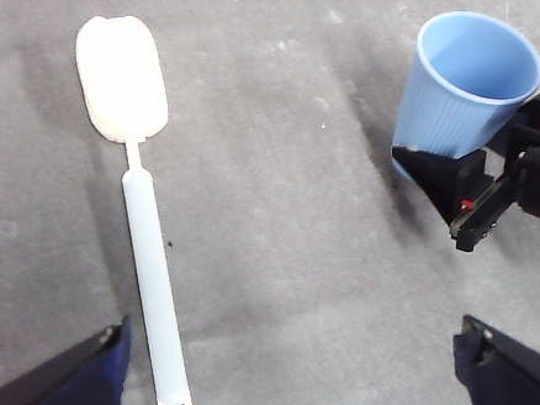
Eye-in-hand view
Query: How far would my fingertips travel in a straight line to get to the cup brush @ <139, 210>?
A) 169 millimetres
B) 259 millimetres
Result: B)
